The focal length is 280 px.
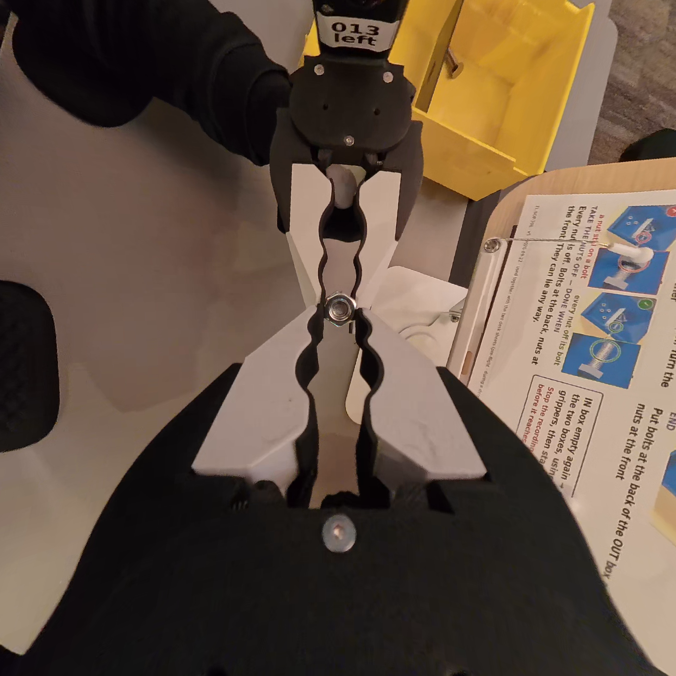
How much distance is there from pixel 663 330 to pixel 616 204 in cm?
9.5

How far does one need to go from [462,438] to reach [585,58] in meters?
0.699

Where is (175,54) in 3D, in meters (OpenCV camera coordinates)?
(-0.142, -0.249, 0.249)

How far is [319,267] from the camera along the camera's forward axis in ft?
0.576

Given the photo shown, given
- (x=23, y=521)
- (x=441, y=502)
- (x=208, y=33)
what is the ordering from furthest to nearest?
(x=23, y=521)
(x=208, y=33)
(x=441, y=502)

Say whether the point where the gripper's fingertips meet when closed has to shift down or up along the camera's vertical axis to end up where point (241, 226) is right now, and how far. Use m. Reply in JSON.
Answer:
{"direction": "up", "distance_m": 0.126}

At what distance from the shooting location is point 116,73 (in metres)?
0.299

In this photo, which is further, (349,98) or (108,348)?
(108,348)

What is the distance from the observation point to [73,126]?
320 mm

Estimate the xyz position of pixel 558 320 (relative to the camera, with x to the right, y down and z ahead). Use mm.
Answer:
(162, -13, 209)

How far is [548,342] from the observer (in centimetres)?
21.0

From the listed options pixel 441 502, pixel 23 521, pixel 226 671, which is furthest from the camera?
pixel 23 521

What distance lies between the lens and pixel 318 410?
15.13 inches

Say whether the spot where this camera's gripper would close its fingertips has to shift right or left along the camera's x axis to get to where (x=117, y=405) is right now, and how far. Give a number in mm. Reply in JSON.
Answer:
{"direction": "left", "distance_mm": 263}

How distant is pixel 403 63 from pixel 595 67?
332 millimetres

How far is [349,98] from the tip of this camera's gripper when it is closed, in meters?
0.127

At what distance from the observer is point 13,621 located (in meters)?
0.323

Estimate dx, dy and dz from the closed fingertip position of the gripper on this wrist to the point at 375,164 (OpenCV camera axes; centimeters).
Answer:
(2.3, -9.1, 2.1)

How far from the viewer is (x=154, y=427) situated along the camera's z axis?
0.345 metres

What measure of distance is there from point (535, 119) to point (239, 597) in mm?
511

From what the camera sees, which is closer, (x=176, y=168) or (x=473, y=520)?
(x=473, y=520)

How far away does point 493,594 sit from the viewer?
1.69 inches

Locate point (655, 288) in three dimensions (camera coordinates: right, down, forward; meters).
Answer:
(0.207, -0.032, 0.185)

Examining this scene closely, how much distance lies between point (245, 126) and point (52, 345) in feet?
1.042

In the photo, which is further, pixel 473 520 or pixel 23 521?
pixel 23 521

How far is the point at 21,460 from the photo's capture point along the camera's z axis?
0.320 m

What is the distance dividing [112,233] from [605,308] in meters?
0.479
